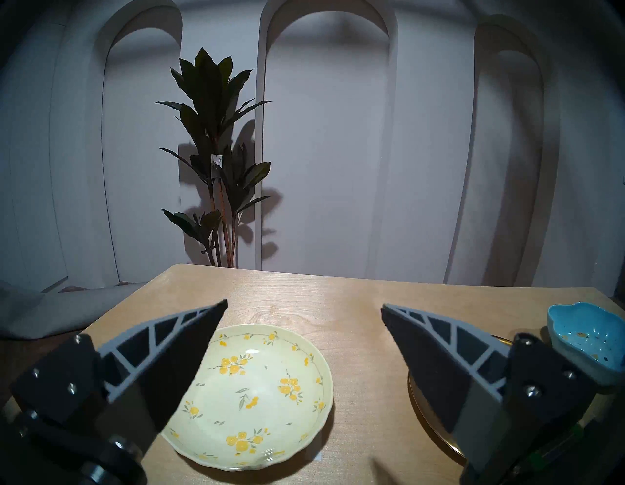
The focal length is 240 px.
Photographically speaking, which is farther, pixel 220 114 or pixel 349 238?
pixel 349 238

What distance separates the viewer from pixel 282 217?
5.550ft

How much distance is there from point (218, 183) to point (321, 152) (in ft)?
2.28

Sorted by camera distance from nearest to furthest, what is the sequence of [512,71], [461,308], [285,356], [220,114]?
[285,356], [461,308], [220,114], [512,71]

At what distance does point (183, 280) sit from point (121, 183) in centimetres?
174.1

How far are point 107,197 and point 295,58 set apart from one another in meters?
1.75

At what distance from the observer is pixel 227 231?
150.3cm

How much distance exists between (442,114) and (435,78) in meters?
0.21

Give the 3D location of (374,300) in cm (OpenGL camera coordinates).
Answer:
(12.7, -11.4, -45.4)

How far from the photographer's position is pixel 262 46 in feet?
4.20

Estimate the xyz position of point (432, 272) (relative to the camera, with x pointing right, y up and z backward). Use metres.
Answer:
(0.843, -0.214, -1.563)

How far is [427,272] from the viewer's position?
1.56 metres

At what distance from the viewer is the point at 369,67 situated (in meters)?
1.38

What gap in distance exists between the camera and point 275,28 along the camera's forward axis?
4.379ft

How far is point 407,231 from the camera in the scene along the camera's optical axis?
148.9 cm

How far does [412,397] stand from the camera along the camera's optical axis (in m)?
0.25

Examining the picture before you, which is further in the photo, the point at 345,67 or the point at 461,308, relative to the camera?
the point at 345,67

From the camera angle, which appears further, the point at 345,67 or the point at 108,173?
the point at 108,173

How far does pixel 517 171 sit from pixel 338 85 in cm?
144.2

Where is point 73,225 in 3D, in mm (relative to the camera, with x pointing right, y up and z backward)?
(-1858, 122, -1559)

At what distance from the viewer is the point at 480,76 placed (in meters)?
1.36

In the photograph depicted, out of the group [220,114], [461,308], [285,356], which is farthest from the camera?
[220,114]

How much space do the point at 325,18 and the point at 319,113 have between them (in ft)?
2.07
